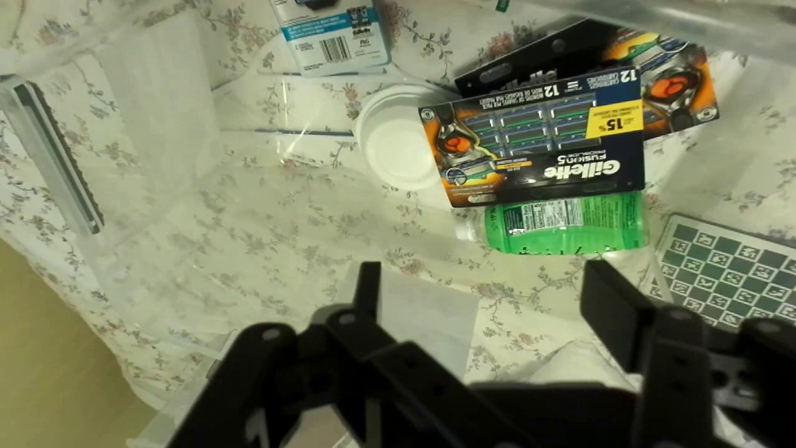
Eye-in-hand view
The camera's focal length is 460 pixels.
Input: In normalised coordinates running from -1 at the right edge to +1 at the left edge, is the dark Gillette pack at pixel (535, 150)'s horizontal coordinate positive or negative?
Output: Negative.
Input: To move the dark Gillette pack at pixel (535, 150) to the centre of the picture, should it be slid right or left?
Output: Left.
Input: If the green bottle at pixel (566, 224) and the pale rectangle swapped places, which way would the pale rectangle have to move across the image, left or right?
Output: Right.
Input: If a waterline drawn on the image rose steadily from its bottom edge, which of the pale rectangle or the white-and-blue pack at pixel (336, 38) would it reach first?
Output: The pale rectangle.
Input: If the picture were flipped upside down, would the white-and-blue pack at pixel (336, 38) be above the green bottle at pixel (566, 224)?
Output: No.
